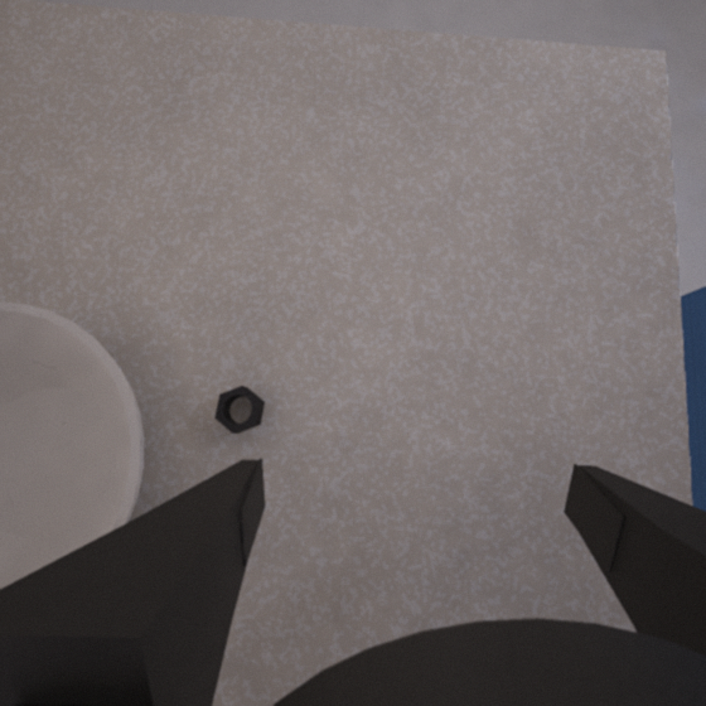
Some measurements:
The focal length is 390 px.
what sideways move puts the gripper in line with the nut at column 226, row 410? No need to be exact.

68 millimeters left.

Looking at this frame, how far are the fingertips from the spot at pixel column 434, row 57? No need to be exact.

199 millimeters.

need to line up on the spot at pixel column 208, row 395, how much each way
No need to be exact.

77 millimeters left, 5 millimeters up.

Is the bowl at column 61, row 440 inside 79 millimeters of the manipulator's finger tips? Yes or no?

No.

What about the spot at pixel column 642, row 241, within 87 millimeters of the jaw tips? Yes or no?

No.

